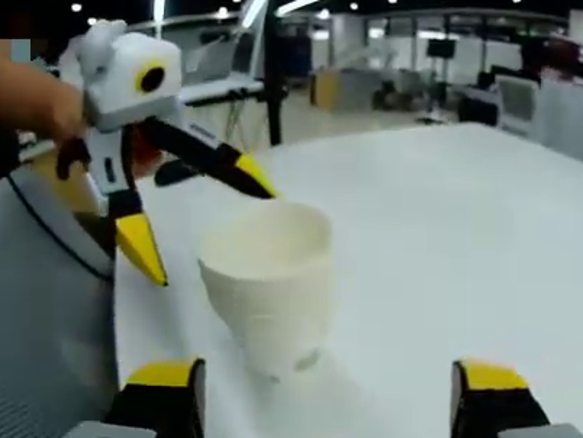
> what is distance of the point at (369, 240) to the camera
Maybe 34.5 centimetres.
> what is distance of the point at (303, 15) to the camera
Maybe 521.3 centimetres.
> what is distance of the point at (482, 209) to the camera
Maybe 39.7 centimetres.
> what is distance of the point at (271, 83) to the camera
Maybe 75.4 centimetres.
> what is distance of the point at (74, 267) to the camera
Maybe 27.1 centimetres.
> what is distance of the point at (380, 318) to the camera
Maybe 24.0 centimetres.
